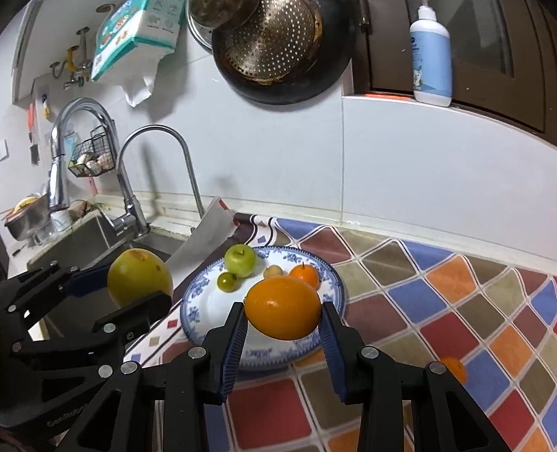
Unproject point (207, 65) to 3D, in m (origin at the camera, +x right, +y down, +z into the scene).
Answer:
(-0.131, -0.298, 0.347)

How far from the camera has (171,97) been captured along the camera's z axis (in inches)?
16.40

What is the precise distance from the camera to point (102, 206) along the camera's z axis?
0.791m

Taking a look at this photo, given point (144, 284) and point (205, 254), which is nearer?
point (144, 284)

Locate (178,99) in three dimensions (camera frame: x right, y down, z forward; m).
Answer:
(-0.207, -0.268, 0.411)

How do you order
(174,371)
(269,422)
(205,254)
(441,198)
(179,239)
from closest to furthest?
(174,371)
(269,422)
(441,198)
(205,254)
(179,239)

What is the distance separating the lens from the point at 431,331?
22.2cm

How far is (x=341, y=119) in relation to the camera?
30.6 centimetres

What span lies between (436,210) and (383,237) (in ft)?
0.314

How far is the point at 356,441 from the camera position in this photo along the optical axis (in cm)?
13.3

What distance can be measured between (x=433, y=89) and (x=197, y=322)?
1.437ft

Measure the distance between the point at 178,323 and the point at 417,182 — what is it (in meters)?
0.390

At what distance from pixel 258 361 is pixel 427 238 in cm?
30.3

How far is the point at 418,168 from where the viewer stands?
28.6cm

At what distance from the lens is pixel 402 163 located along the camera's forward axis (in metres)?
0.294

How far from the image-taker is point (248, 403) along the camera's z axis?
0.591 feet

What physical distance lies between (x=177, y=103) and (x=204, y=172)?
0.170 meters

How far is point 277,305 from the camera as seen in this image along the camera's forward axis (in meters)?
0.102

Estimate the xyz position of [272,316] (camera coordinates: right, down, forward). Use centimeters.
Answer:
(-0.3, 4.1, 10.1)

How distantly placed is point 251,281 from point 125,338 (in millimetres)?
252

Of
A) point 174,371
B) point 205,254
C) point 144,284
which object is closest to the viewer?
point 174,371

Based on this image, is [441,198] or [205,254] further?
[205,254]

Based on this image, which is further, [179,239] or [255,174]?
[179,239]
